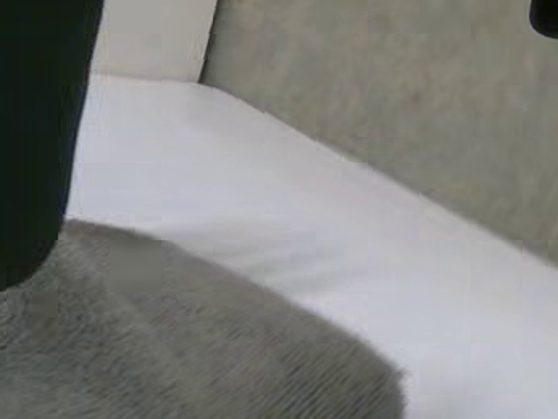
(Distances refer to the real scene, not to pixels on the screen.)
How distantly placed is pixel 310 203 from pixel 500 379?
26.3cm

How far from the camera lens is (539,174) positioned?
633 millimetres

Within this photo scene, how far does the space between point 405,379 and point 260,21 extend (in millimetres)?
649

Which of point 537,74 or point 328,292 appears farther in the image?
point 537,74

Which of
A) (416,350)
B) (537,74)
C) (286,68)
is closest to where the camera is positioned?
(416,350)

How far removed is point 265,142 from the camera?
758 millimetres

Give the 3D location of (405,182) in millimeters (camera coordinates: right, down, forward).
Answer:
(151, -32, 746)

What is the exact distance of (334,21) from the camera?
2.630 ft

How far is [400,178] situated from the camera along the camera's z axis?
0.75 metres

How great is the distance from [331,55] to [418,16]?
0.442 feet

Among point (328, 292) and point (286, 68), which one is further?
point (286, 68)

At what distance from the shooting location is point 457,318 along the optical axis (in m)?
0.45

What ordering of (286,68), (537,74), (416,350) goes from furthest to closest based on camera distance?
(286,68)
(537,74)
(416,350)

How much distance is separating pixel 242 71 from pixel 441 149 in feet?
1.12

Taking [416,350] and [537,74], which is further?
[537,74]

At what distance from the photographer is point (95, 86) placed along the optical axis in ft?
2.59

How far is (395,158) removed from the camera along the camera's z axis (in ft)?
2.48

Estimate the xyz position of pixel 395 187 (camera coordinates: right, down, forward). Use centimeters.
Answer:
(13.7, -2.6, 73.4)

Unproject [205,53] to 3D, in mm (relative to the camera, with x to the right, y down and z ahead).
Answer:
(-105, -229, 955)

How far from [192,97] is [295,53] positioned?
0.15m

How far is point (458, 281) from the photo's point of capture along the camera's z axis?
52.1 centimetres

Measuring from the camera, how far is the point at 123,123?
2.237 ft

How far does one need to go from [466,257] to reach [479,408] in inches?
9.64
